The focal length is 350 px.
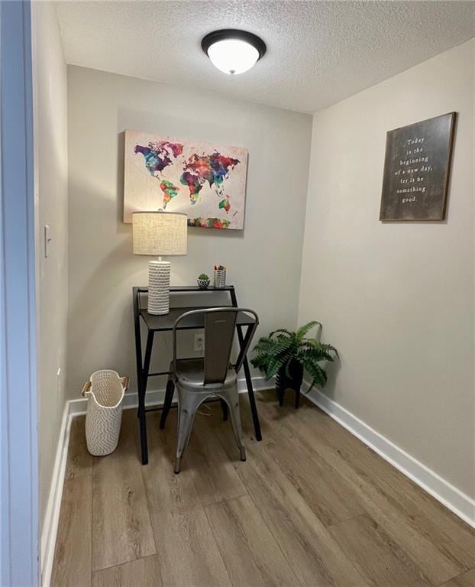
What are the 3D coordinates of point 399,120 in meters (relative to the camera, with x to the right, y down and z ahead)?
(0.89, -0.95, 1.94)

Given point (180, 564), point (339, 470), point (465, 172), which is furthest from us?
point (339, 470)

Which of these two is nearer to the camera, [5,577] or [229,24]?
[5,577]

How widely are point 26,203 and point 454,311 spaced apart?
1.79m

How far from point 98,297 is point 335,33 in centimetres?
191

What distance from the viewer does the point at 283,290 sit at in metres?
2.78

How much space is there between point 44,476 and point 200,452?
90 centimetres

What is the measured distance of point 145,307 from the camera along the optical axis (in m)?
2.24

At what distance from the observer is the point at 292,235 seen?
2738 mm

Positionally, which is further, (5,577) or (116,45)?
(116,45)

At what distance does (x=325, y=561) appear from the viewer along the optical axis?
4.56 feet

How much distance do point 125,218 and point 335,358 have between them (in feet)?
5.49

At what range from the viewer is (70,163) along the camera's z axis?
81.7 inches

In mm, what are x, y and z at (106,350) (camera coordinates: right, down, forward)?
(-867, 376, 2342)

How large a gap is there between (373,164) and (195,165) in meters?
1.11

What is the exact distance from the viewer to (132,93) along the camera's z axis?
215 centimetres

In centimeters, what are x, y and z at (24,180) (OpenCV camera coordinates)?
(-54, -29, 90)

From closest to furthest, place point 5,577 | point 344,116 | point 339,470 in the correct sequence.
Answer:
point 5,577, point 339,470, point 344,116

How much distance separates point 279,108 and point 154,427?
7.63 feet

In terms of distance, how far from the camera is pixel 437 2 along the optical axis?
4.44 ft

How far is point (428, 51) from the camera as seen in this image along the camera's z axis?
5.57 feet

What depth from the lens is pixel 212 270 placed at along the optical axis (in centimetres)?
252

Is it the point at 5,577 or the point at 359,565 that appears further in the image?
the point at 359,565
